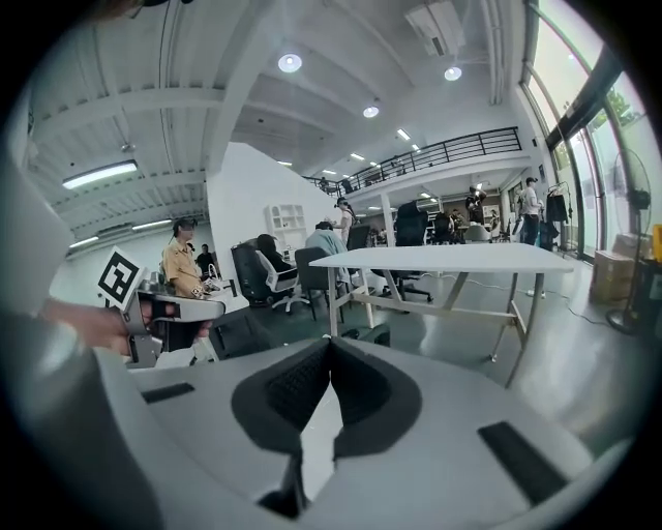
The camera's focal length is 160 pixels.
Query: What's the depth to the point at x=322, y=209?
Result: 461.5cm.
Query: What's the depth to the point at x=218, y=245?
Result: 221.8cm.
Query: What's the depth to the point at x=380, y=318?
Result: 148.6cm.
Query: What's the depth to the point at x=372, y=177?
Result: 625.9cm.
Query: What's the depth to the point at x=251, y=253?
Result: 213.7cm.
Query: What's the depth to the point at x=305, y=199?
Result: 419.8cm.
